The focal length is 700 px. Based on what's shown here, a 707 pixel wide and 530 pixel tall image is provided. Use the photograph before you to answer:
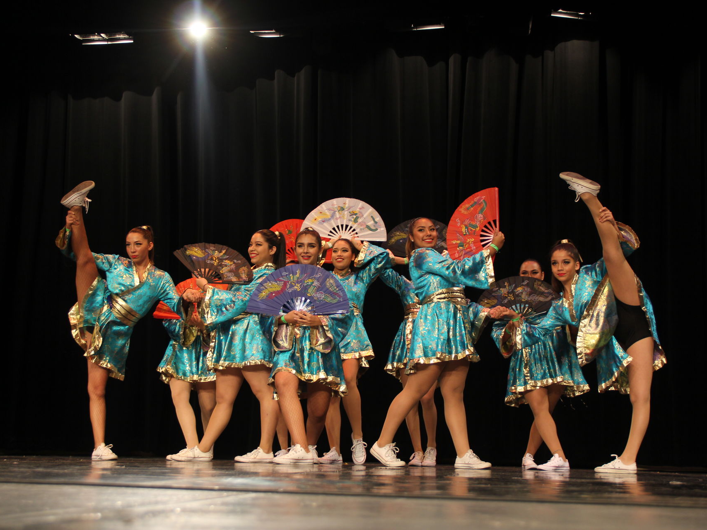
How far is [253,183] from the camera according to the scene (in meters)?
6.43

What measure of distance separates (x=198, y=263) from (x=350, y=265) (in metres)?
1.03

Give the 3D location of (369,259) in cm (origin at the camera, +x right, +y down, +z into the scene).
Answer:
(11, -4, 471)

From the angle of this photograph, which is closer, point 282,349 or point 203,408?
point 282,349

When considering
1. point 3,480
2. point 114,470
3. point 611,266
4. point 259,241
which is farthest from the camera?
point 259,241

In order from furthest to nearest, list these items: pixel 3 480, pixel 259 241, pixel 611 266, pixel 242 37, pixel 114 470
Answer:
1. pixel 242 37
2. pixel 259 241
3. pixel 611 266
4. pixel 114 470
5. pixel 3 480

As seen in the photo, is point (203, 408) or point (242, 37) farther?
point (242, 37)

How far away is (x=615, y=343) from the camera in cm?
398

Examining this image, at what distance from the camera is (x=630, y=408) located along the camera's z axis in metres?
5.32

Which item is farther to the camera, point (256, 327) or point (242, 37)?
point (242, 37)

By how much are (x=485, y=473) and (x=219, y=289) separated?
201 centimetres

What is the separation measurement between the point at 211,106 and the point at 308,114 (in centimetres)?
102

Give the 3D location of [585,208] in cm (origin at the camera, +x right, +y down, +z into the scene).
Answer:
(185, -45, 562)

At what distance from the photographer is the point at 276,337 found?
409cm

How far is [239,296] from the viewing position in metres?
4.43

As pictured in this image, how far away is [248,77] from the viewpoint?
665 cm

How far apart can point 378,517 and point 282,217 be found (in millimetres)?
4601

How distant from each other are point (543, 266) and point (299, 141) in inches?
94.9

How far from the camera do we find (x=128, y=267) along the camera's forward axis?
15.2 ft

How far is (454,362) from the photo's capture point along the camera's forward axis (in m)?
4.10

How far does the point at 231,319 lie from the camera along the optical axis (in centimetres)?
455

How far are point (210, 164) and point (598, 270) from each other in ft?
12.4

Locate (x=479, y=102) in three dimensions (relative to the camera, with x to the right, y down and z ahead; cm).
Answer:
(107, -138, 599)
